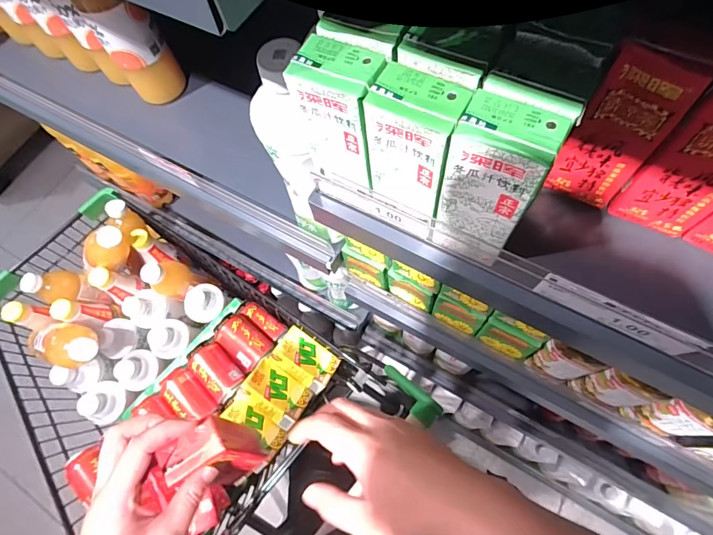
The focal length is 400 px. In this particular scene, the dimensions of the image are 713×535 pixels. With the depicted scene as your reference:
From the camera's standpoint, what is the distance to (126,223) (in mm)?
901

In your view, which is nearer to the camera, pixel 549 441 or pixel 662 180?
pixel 662 180

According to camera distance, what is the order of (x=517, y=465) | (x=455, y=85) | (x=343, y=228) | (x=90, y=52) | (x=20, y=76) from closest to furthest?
(x=455, y=85)
(x=343, y=228)
(x=90, y=52)
(x=20, y=76)
(x=517, y=465)

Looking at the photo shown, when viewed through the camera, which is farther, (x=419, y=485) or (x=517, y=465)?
(x=517, y=465)

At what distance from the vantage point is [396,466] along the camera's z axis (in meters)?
0.287

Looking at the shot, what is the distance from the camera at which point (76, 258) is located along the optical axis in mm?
925

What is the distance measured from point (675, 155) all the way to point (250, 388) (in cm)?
60.3

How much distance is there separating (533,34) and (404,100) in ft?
0.307

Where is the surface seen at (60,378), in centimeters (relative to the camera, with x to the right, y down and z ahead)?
(-58.1, 21.8, 78.5)

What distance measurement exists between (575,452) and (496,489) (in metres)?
0.663

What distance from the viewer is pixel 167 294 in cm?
85.7

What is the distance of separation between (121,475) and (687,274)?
45.6 centimetres

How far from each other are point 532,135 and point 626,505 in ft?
3.501

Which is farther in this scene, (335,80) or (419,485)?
(419,485)

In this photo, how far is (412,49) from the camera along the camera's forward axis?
0.816 feet

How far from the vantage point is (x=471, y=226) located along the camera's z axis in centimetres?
28.9

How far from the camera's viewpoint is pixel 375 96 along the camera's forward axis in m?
0.236

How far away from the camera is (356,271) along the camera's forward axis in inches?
22.71

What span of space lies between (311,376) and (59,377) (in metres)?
0.519

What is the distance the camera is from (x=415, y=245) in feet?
1.110

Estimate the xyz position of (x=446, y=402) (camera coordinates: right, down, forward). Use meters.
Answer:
(0.232, 0.346, 1.030)

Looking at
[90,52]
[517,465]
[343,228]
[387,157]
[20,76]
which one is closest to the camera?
[387,157]

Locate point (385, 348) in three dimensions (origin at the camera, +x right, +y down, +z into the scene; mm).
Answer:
(68, 187, 919)
